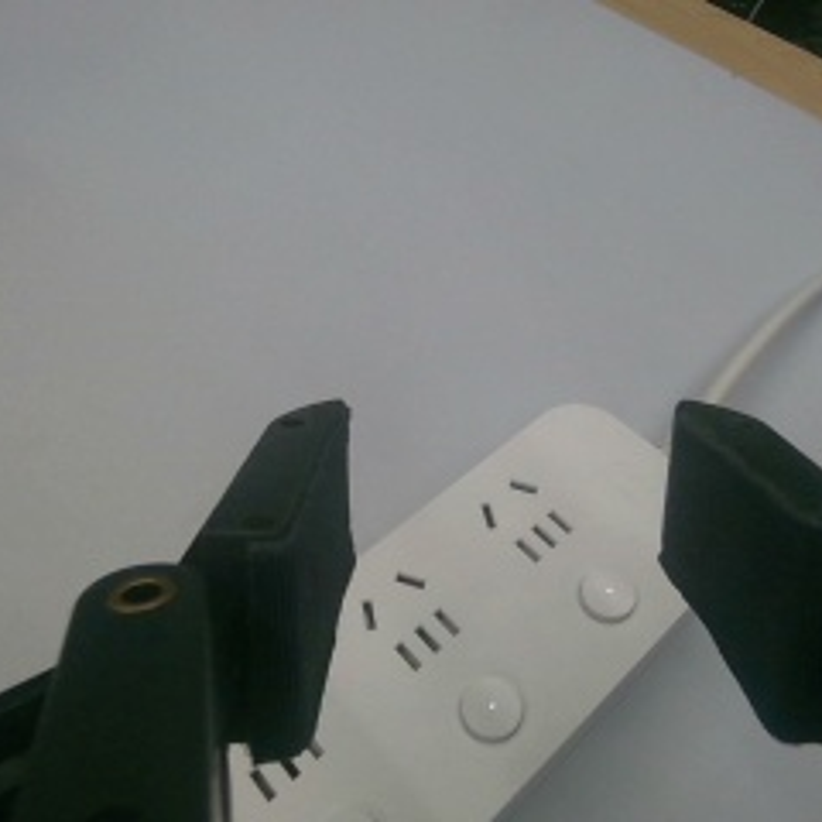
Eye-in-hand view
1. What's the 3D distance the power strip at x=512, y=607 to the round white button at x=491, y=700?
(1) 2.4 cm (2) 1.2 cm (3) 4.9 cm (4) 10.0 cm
(1) 2.4 cm
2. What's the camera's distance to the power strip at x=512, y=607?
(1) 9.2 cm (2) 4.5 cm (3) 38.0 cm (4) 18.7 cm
(4) 18.7 cm
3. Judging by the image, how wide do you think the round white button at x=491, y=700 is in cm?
1.4 cm
